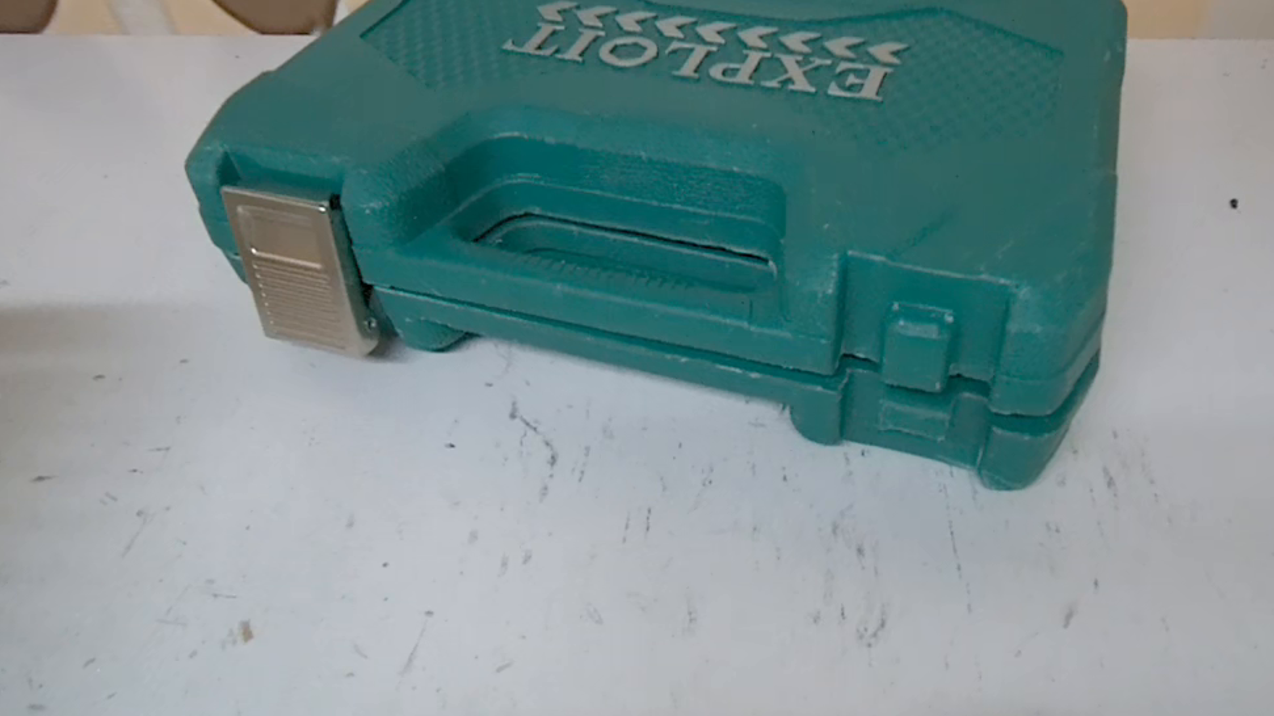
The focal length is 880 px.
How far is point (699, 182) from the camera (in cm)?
23.0
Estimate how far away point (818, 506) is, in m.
0.225
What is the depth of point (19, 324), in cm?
27.0
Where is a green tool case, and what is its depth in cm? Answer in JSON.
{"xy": [735, 163], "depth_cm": 22.5}
